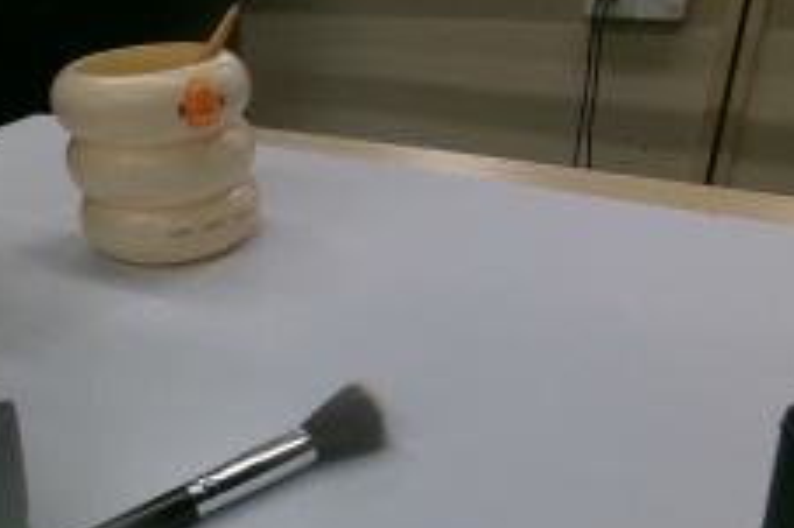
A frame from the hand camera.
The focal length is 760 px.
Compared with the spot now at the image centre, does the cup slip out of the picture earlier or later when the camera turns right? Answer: earlier
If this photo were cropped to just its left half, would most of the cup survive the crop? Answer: yes
